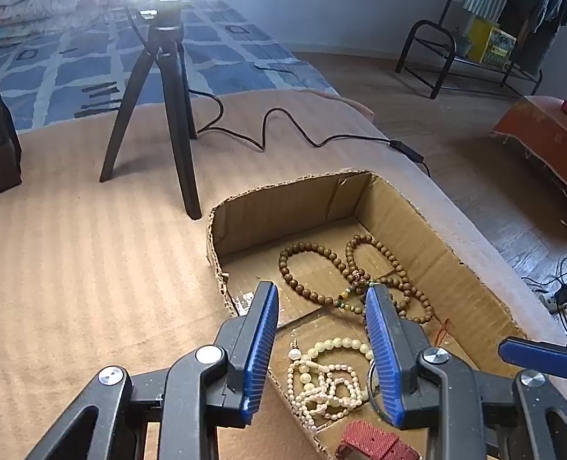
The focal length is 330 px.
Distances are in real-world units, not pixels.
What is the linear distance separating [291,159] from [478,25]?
1940 millimetres

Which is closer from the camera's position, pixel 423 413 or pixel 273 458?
pixel 423 413

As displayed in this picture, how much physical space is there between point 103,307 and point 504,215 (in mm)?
1189

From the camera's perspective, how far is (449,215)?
39.4cm

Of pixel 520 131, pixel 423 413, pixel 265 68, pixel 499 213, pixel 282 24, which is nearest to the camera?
pixel 423 413

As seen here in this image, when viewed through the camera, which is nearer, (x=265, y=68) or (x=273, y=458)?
(x=273, y=458)

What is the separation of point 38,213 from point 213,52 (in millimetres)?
530

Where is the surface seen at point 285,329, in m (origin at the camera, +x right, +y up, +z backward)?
(0.001, -0.076, -0.246)

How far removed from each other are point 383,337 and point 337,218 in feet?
0.81

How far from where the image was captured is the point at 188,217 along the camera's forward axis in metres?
0.31

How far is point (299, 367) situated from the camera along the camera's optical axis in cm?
22.7

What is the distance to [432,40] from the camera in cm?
170.2

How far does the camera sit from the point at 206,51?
63.4 cm

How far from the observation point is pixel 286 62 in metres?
0.65

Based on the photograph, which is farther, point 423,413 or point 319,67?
point 319,67

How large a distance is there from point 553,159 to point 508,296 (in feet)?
4.25

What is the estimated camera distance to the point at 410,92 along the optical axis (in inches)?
60.55

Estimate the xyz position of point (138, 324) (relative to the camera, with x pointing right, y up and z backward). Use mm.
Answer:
(-113, -73, -230)

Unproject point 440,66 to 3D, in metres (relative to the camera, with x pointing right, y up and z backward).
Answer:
(1.115, 1.189, -1.986)

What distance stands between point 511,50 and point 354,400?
7.818 ft

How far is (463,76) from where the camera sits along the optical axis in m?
2.03

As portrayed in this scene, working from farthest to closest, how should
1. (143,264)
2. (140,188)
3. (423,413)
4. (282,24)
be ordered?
(282,24), (140,188), (143,264), (423,413)

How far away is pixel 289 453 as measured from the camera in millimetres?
186
